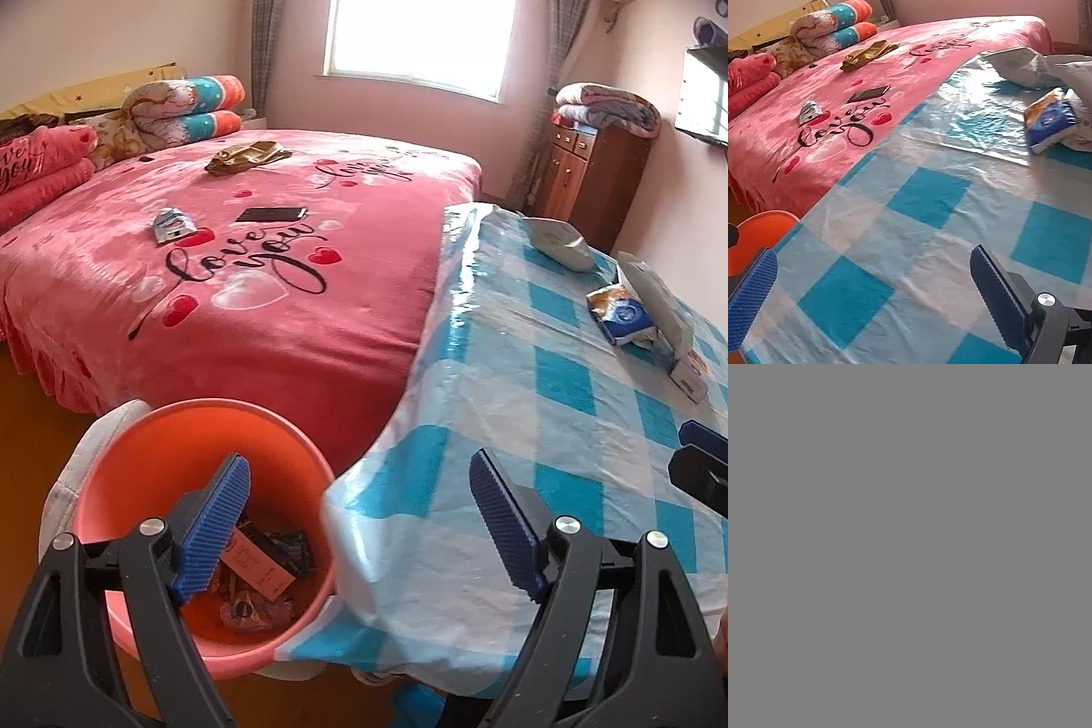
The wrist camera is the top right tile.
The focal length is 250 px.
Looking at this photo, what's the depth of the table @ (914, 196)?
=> Estimated at 0.218 m.
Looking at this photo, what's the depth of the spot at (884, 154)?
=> Estimated at 0.269 m.
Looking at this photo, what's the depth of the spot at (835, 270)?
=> Estimated at 0.178 m.
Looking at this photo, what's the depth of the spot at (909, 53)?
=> Estimated at 1.008 m.
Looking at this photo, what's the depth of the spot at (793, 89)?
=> Estimated at 1.252 m.
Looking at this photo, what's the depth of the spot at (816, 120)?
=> Estimated at 0.719 m.
